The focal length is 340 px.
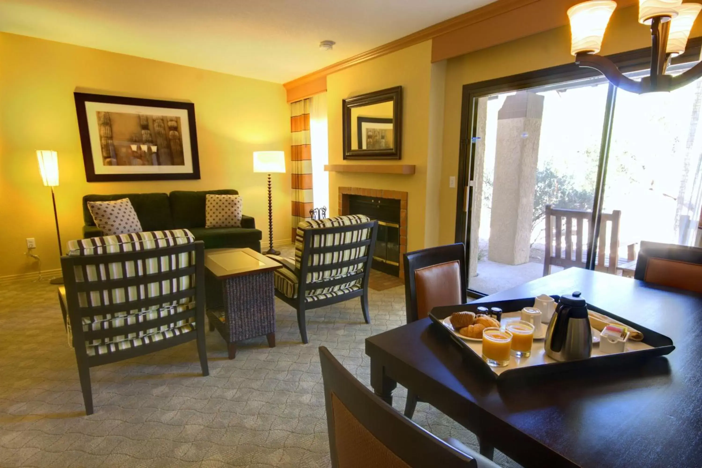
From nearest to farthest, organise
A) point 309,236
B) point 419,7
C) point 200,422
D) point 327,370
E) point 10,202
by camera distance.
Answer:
point 327,370
point 200,422
point 309,236
point 419,7
point 10,202

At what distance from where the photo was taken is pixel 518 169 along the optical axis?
3.20m

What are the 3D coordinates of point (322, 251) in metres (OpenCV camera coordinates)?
(-0.20, 0.12, 2.38)

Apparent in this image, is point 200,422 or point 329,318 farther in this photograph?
point 329,318

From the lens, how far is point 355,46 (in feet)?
12.0

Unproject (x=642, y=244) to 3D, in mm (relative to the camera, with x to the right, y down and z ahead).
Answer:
(1512, 53, 1762)

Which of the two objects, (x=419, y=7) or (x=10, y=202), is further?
(x=10, y=202)

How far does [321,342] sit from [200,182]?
133 inches

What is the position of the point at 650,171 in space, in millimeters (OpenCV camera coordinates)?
(2092, -438, 2379)

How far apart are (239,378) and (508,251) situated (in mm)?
2787

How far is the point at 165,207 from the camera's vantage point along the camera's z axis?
4266 mm

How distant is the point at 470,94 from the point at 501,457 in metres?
2.87

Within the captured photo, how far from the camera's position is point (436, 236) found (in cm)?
364

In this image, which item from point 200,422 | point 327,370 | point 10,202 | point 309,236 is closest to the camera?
point 327,370

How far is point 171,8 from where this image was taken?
111 inches

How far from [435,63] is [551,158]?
1.38 m

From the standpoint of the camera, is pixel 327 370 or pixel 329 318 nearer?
pixel 327 370

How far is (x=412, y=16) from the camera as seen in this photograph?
9.62 ft

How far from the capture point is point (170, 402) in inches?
74.5

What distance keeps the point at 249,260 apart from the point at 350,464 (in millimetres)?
2069

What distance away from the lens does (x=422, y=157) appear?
136 inches

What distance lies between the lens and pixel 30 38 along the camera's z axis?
11.8 feet

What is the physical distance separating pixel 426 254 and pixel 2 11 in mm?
4213
